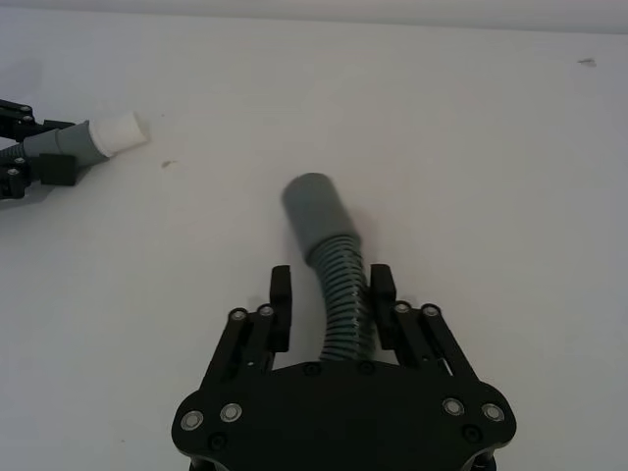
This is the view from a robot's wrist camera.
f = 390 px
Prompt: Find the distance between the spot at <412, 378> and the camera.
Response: 11.1 centimetres

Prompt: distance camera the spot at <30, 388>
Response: 16.4 centimetres

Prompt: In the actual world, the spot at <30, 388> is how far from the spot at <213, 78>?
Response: 22.1 centimetres

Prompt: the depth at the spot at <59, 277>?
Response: 19.5 centimetres

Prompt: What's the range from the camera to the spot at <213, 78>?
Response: 28.2 centimetres

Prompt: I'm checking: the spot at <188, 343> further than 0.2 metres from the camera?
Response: no

